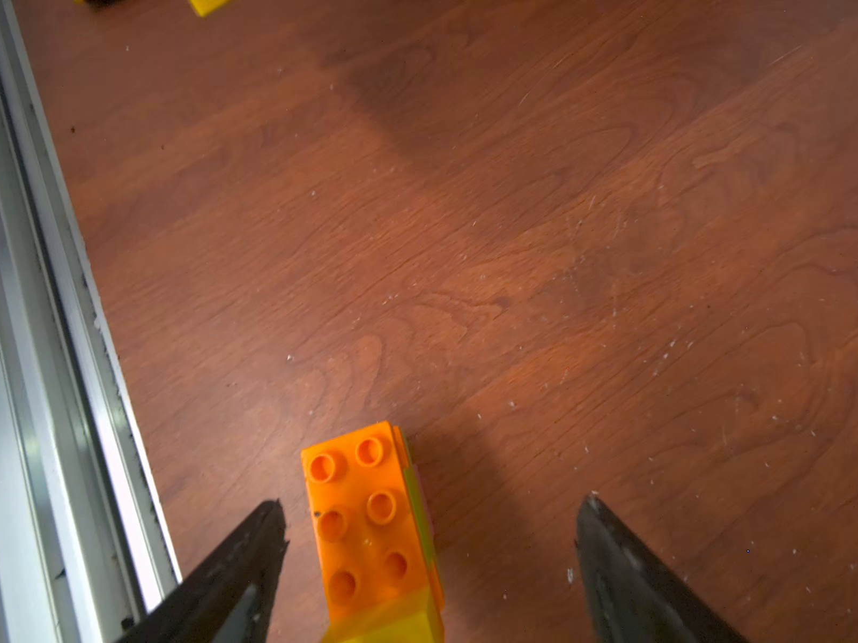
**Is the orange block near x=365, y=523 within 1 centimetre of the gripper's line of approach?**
No.

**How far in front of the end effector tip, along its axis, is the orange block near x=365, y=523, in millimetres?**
Still 10 millimetres.

